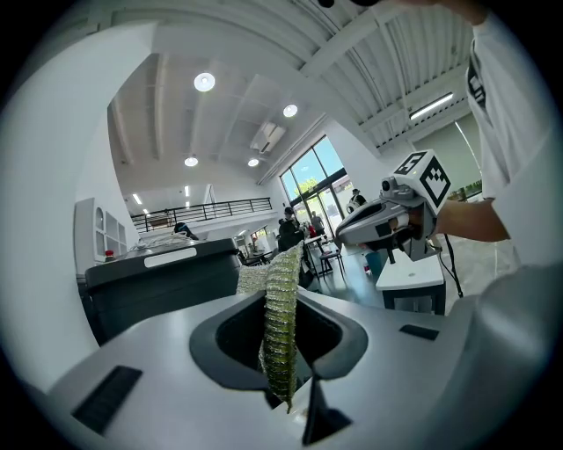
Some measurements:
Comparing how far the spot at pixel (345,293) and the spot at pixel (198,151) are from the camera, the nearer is the spot at pixel (345,293).
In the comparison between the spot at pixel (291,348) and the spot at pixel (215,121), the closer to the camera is the spot at pixel (291,348).
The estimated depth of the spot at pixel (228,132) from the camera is 410 cm.
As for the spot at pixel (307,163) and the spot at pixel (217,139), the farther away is the spot at pixel (307,163).
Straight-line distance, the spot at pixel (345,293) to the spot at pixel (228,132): 574 cm.
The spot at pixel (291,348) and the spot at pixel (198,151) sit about 623 cm from each other.
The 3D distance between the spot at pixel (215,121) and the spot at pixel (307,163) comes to 399 cm.
